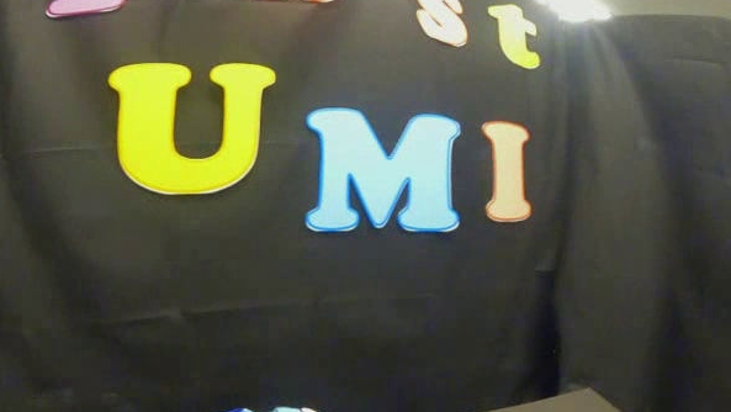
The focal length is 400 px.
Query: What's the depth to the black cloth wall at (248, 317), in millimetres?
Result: The black cloth wall at (248, 317) sits about 789 mm away.
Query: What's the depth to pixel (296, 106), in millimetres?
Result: Pixel (296, 106) sits about 830 mm away.
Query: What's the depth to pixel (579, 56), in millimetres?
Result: Pixel (579, 56) sits about 1160 mm away.
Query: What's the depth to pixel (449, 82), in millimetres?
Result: Pixel (449, 82) sits about 976 mm away.
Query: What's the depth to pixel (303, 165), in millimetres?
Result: Pixel (303, 165) sits about 844 mm away.
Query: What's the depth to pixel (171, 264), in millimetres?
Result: Pixel (171, 264) sits about 722 mm away.
